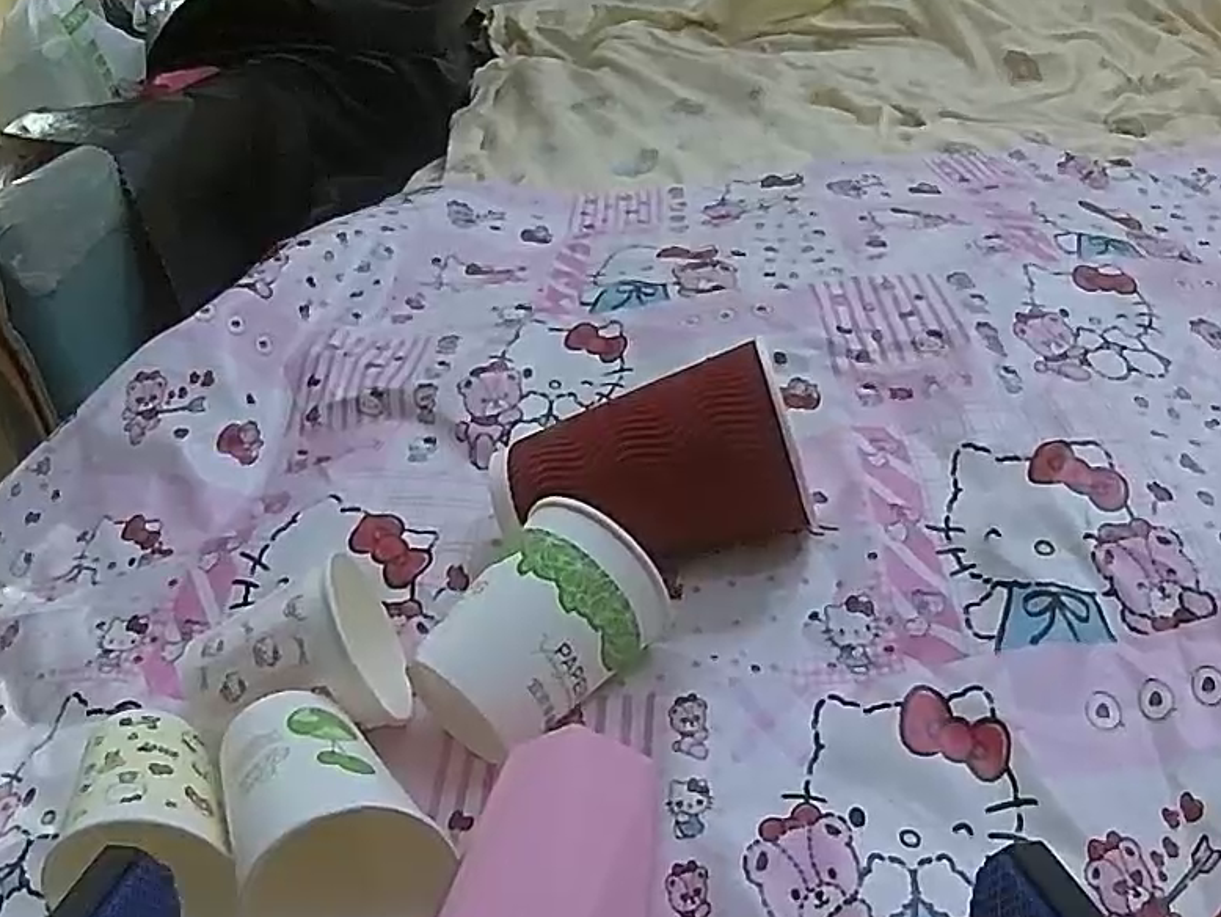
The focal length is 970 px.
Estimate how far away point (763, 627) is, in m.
0.388
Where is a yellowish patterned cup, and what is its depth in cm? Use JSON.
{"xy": [140, 807], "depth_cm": 28.6}
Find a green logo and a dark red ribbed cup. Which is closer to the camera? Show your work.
Green logo: pixel (338, 735), depth ~ 30.8 cm
Dark red ribbed cup: pixel (667, 462), depth ~ 38.9 cm
Comparison: 30.8 < 38.9
Closer to the camera: green logo
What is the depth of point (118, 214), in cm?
61.9
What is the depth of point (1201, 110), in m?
0.821
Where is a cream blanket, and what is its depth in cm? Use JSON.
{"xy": [1006, 21], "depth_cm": 107.2}
